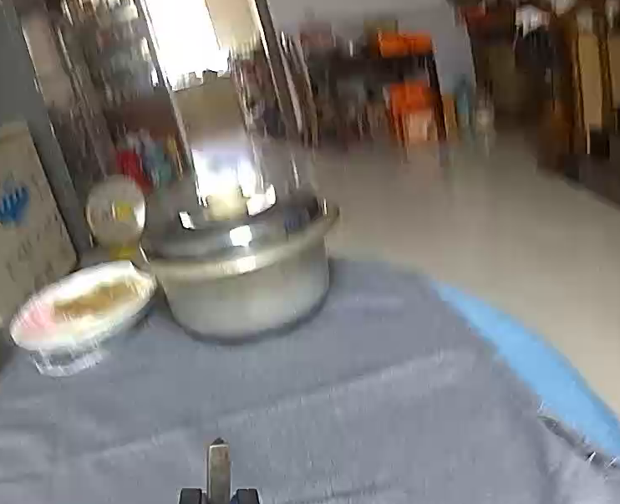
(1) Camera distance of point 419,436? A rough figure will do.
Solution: approx. 0.4 m
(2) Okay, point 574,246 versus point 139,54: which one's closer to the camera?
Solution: point 574,246
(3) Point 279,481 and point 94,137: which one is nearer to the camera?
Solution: point 279,481
